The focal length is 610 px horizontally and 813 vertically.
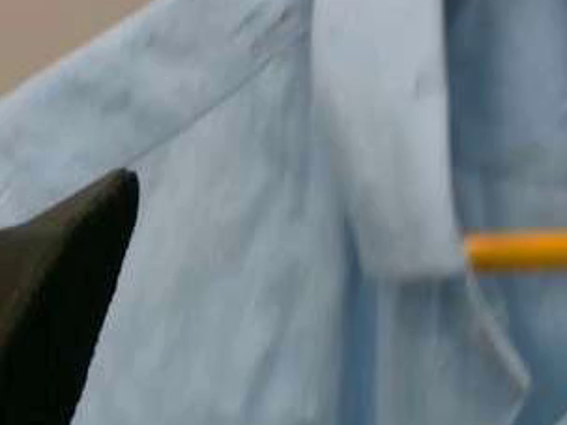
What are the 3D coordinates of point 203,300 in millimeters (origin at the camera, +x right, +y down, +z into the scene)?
(-30, 24, 230)

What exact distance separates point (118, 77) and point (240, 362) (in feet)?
0.304

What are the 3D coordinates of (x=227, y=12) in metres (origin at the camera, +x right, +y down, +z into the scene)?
(-0.021, -0.056, 0.229)

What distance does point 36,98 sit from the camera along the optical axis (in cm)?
24.0

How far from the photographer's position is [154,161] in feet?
0.766

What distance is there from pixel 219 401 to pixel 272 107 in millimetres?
84

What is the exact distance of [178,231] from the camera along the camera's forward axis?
23.2cm

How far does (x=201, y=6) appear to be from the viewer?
0.230 meters

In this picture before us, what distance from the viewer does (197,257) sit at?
23.0 cm

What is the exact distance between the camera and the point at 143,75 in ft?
0.767

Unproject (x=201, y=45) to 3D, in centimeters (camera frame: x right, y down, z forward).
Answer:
(-3.0, -4.7, 23.0)

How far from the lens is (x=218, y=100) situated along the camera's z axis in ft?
0.755

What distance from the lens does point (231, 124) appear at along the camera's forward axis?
229mm

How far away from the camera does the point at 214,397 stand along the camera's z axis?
230mm

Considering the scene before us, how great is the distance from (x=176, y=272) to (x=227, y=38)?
68 mm
